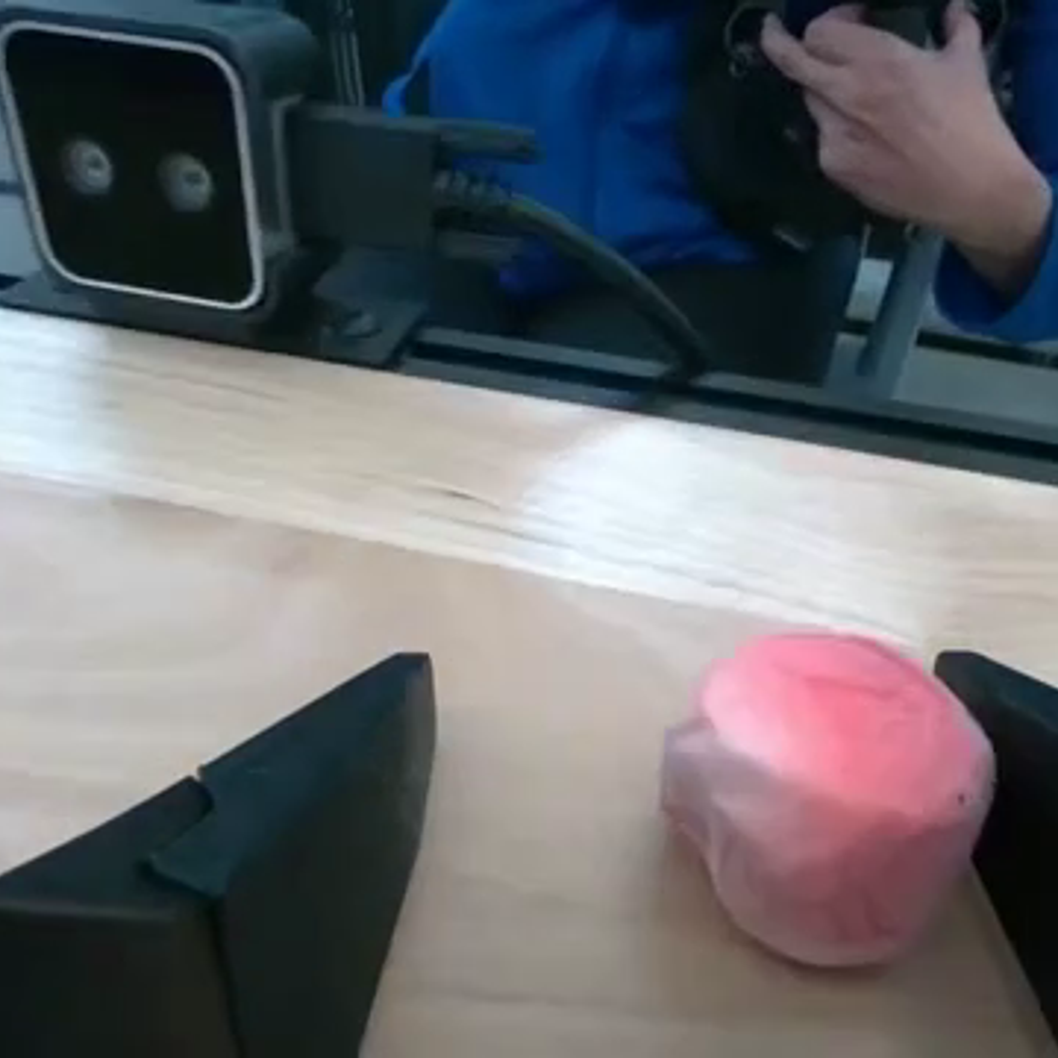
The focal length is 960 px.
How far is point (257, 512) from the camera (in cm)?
14.0
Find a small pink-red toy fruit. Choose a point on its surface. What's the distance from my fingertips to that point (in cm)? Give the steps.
Where the fingertips would meet: at (689, 704), depth ≈ 11.0 cm
Small pink-red toy fruit: at (833, 794), depth ≈ 7.9 cm
Forward = object depth - fingertip depth = 7.9 - 11.0 = -3.1 cm
Right of the fingertips ≈ 0.9 cm
Down from the fingertips ≈ 0.2 cm
Total distance = √(forward² + right² + down²) = √((-3.1)² + 0.9² + 0.2²) = 3.2 cm
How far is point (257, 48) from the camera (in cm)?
14.8
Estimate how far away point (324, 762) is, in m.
0.08
